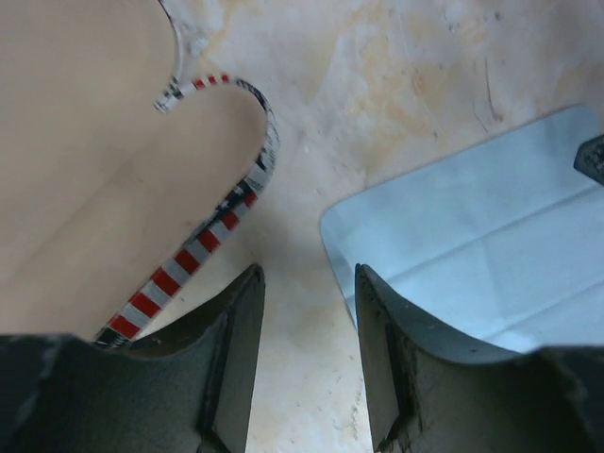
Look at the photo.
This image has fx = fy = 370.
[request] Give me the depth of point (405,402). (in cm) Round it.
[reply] 7 cm
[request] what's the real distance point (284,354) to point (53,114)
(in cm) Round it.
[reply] 13 cm
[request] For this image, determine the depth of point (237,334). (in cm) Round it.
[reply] 10 cm
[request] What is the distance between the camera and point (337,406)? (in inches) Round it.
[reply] 7 in
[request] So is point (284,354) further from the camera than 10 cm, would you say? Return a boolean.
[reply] true
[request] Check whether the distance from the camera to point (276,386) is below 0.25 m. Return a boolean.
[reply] true
